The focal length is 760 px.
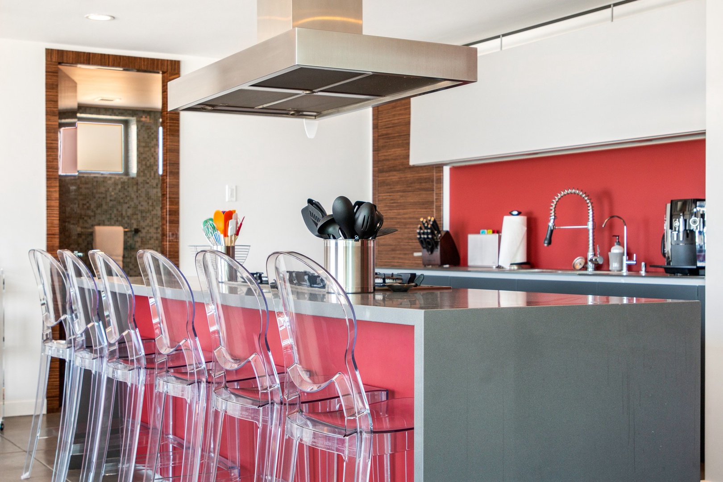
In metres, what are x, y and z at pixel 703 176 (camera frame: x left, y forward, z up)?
(-1.74, 3.85, 0.33)

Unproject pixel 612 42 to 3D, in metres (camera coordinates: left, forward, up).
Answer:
(-1.27, 3.84, 1.01)

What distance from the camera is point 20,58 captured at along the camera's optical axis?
4.73 meters

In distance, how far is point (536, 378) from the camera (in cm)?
194

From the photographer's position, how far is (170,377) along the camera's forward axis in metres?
2.52

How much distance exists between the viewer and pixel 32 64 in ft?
15.6

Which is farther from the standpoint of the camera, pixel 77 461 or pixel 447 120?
pixel 447 120

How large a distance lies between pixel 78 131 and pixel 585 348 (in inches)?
215

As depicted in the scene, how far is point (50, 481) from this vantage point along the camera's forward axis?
3248mm

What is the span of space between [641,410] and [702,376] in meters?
1.28

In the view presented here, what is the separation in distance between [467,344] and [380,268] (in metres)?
3.41

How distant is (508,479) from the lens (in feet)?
6.23

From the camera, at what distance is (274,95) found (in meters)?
3.17

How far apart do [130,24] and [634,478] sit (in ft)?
12.0

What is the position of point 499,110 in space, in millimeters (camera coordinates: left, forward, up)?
(-815, 4473, 773)

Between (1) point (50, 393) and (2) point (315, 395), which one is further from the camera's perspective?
(1) point (50, 393)

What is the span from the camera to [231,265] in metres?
2.05

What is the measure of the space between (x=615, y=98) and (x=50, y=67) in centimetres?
342

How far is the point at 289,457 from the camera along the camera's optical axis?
2049 millimetres

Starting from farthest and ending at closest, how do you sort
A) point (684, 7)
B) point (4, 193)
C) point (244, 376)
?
point (4, 193) → point (684, 7) → point (244, 376)

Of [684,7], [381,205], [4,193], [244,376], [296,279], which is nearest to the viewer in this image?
[296,279]

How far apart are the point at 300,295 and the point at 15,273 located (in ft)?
11.5

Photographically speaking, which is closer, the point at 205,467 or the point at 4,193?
the point at 205,467
